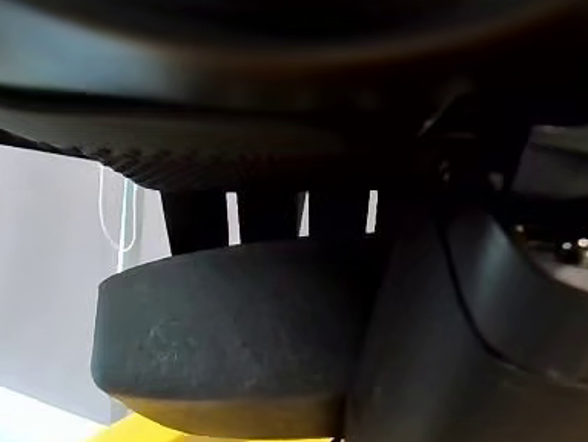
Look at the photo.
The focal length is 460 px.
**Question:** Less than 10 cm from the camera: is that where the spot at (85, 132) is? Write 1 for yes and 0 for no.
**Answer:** 1

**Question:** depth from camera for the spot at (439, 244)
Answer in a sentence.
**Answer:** The distance between the lens and the spot at (439, 244) is 5.9 cm.

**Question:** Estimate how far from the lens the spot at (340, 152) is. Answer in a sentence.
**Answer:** From the lens, the spot at (340, 152) is about 6.5 cm away.

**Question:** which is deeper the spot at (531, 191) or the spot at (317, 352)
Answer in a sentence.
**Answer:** Of the pair the spot at (531, 191) and the spot at (317, 352), the one farther out is the spot at (317, 352).

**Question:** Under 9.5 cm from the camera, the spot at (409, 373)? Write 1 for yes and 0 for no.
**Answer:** 1

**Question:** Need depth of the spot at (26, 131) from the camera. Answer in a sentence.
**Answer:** From the viewpoint of this photo, the spot at (26, 131) is 6.5 cm away.

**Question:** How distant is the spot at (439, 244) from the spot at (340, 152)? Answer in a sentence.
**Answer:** The 3D distance between the spot at (340, 152) and the spot at (439, 244) comes to 1.8 cm.

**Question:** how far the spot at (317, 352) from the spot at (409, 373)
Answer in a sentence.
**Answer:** The estimated distance from the spot at (409, 373) to the spot at (317, 352) is 1.8 cm.

